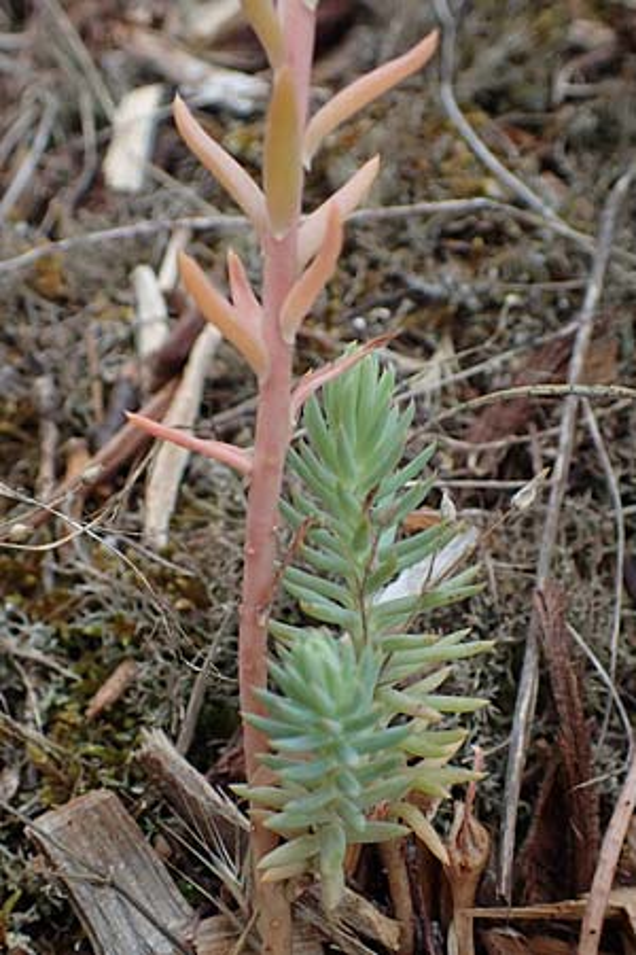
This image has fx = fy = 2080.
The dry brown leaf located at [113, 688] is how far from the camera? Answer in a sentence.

Relative to the camera, the dry brown leaf located at [113, 688] sits at a depth of 0.312 m.

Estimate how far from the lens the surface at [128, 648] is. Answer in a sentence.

The surface at [128, 648] has a depth from the camera of 0.318 m.

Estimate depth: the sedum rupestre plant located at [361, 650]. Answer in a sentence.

As far as I can tell, the sedum rupestre plant located at [361, 650] is 0.253 m from the camera.

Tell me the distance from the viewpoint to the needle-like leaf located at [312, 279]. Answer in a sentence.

The needle-like leaf located at [312, 279] lies at roughly 0.231 m from the camera.

